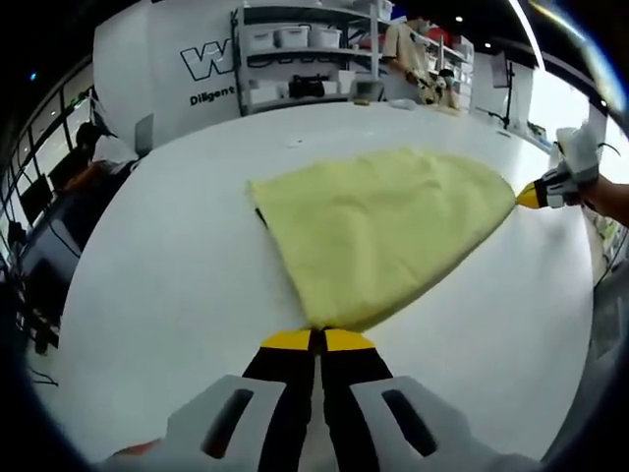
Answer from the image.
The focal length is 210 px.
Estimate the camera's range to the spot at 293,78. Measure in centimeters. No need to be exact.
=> The depth is 204 centimeters.
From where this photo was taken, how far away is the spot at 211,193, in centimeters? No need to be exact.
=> 26 centimeters from the camera.
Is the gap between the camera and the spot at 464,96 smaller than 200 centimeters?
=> No.
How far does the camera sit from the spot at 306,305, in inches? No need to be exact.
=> Looks like 5 inches.
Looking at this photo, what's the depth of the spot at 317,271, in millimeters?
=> It's 144 millimeters away.
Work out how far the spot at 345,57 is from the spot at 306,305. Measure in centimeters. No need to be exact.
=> I get 313 centimeters.
